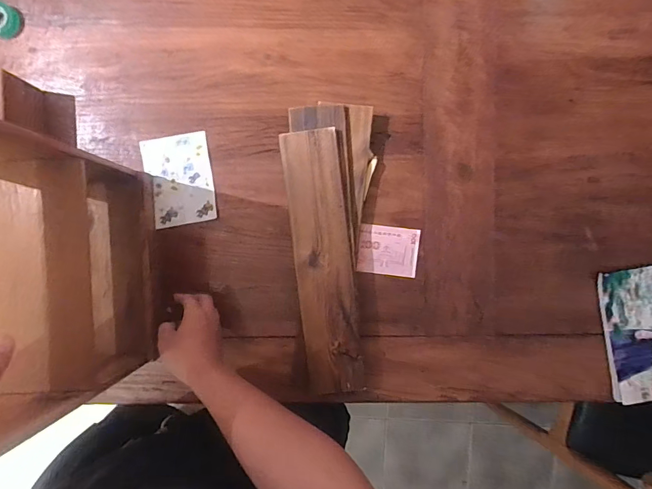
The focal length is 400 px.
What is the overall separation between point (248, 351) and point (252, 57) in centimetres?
47.4

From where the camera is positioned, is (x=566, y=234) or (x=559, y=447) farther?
(x=559, y=447)

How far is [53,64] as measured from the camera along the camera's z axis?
0.656m

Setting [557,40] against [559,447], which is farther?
[559,447]

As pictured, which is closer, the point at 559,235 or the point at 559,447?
the point at 559,235

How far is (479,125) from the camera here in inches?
25.13

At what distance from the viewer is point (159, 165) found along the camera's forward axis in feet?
2.140

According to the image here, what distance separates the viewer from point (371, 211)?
0.648 m

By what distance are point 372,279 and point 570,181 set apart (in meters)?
0.345

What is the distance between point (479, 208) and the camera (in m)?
0.646

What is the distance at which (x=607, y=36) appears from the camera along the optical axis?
2.106ft

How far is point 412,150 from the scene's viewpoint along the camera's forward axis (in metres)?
0.644

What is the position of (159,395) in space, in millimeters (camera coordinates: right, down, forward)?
(-275, 249, 656)

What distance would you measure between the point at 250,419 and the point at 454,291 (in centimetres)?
37.0

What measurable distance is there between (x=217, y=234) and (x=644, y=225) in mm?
669

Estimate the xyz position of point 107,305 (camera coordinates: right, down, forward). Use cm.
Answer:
(-35.4, 9.9, 64.7)

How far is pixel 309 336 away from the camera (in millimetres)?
611

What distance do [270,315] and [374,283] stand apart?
6.97 inches

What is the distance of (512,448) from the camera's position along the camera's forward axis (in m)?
1.368

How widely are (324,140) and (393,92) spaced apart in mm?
152

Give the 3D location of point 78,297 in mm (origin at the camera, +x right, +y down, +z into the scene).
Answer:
(-300, 64, 484)
